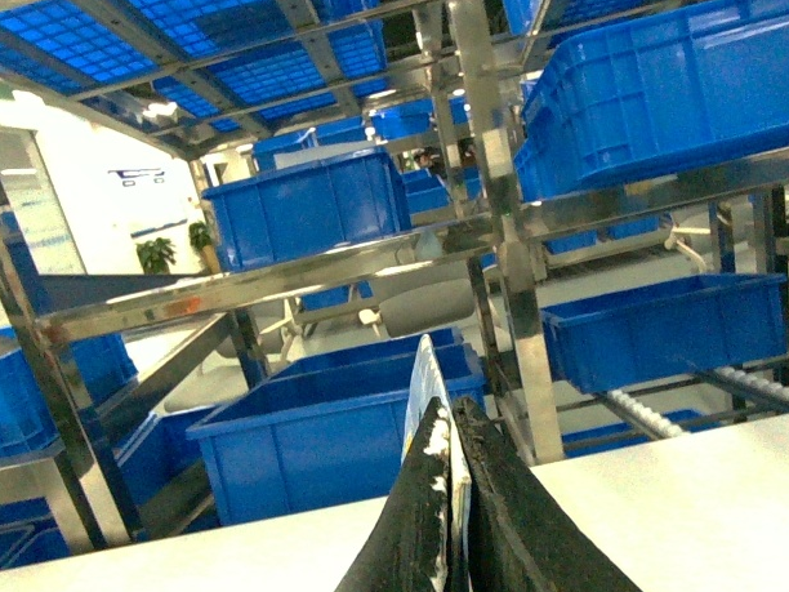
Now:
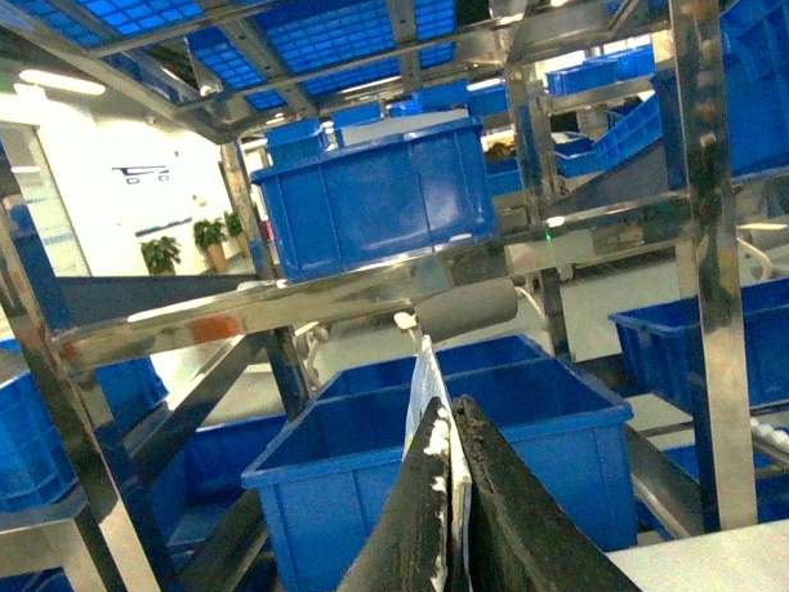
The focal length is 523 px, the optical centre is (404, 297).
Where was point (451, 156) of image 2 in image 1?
[361, 178]
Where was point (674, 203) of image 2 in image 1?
[481, 221]
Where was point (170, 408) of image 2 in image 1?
[138, 383]
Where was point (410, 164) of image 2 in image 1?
[328, 184]
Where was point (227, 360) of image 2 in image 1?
[192, 346]
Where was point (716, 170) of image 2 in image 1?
[507, 198]
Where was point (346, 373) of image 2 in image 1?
[303, 360]
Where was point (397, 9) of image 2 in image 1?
[320, 58]
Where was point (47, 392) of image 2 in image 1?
[31, 362]
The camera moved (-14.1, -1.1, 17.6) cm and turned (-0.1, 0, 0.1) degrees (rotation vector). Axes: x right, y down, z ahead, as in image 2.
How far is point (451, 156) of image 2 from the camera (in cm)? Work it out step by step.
Same point in image 1: (361, 178)
Lens distortion: small
With the camera's turn undone = (361, 178) rotated by (0.1, 0, -0.1) degrees = (361, 177)
Parallax in x = 361 − 451 = -90 px
Pixels from centre = 361 − 404 = -43 px
Depth = (focal length × move right − pixels from centre × move ahead) / parallax = (523 × (-14.1) − (-43) × 17.6) / (-90) = (-7374.3 − (-756.8)) / (-90) = -6617.5 / (-90) = 73.5 cm
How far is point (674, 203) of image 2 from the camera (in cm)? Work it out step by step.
Same point in image 1: (481, 221)
Lens distortion: small
With the camera's turn undone = (481, 221) rotated by (0.1, 0, -0.1) degrees = (481, 220)
Parallax in x = 481 − 674 = -193 px
Pixels from centre = 481 − 404 = 77 px
Depth = (focal length × move right − pixels from centre × move ahead) / parallax = (523 × (-14.1) − 77 × 17.6) / (-193) = (-7374.3 − 1355.2) / (-193) = -8729.5 / (-193) = 45.2 cm
